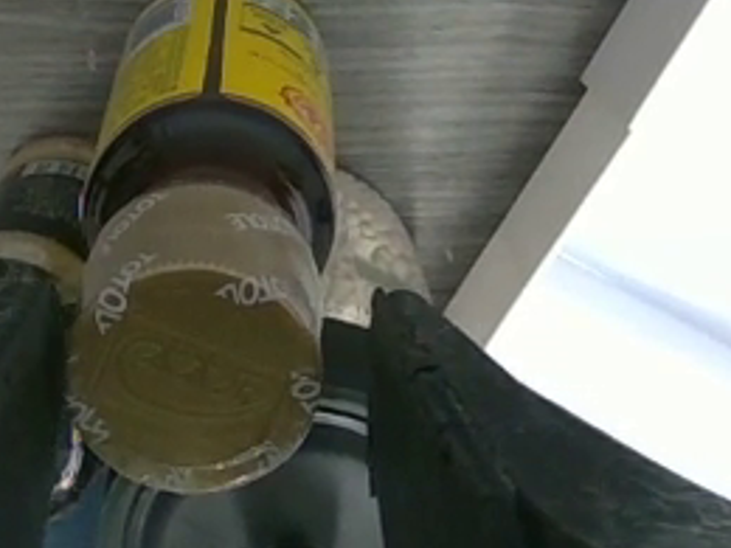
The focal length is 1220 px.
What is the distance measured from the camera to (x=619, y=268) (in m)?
0.29

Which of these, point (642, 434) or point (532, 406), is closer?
point (532, 406)

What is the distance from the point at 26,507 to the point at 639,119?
0.16m

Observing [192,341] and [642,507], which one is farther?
[192,341]

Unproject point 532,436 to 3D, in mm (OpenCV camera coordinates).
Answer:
(12, 12, 95)

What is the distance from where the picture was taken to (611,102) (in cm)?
25.6

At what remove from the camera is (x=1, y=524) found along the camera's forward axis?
0.345 ft

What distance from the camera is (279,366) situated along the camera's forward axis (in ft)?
0.43

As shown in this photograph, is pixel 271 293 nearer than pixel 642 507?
No

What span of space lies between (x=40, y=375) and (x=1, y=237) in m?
0.08

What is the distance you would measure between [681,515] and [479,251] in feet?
0.70

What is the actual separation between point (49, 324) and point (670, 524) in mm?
76

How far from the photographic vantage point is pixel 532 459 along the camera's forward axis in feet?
0.30

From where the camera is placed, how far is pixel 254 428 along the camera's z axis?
0.13m

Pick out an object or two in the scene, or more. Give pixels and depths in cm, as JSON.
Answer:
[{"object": "upright yellow bottle", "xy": [220, 51], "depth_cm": 19.4}]

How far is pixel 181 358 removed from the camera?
129mm

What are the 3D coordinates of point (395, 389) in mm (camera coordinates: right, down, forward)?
(2, 10, 114)

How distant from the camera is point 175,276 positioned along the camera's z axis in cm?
12.6
